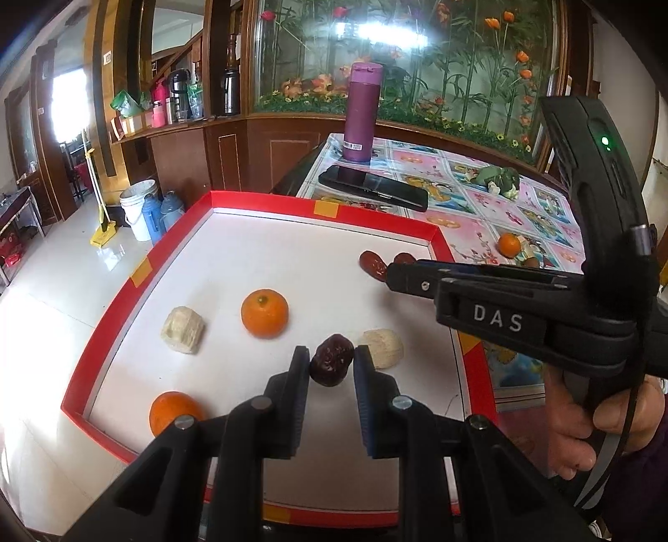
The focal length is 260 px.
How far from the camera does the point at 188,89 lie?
1.05 meters

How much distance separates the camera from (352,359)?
119 millimetres

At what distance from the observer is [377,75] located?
358 mm

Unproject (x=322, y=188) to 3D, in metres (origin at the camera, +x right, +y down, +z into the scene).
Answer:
(-0.012, -0.146, 0.358)

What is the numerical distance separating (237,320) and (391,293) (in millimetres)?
126

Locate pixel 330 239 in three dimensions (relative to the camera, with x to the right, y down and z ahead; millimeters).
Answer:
(0, -49, 257)

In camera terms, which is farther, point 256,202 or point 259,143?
point 259,143

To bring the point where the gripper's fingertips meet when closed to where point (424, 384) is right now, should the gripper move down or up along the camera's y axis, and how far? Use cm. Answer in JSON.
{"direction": "down", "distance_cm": 3.1}

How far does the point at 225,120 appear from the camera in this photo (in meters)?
1.09

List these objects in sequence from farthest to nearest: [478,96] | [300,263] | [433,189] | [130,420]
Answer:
[478,96], [433,189], [300,263], [130,420]

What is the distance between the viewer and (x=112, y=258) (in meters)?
1.32

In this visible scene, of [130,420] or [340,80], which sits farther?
[340,80]

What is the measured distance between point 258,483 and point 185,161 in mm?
1599

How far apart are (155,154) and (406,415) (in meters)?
1.75

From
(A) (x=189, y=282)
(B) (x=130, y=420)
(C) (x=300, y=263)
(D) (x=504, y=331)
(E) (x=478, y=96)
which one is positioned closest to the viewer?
(D) (x=504, y=331)

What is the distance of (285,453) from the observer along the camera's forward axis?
0.208 ft

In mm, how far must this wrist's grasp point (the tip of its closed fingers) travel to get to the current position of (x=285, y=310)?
46

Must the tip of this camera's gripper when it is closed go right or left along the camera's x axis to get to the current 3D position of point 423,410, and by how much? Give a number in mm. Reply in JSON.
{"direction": "right", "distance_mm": 30}

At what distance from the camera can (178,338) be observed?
5.25 inches

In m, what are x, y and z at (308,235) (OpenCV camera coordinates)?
(-0.022, -0.053, 0.257)

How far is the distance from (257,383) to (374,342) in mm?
77

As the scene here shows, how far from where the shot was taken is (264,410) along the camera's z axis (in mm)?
72

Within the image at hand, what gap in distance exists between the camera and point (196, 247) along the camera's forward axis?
223 millimetres

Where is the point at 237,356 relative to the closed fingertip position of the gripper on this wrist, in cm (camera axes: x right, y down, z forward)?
(-5.9, 1.0, 2.4)

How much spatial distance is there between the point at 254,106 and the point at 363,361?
1.53 meters

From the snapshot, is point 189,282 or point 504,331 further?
point 189,282
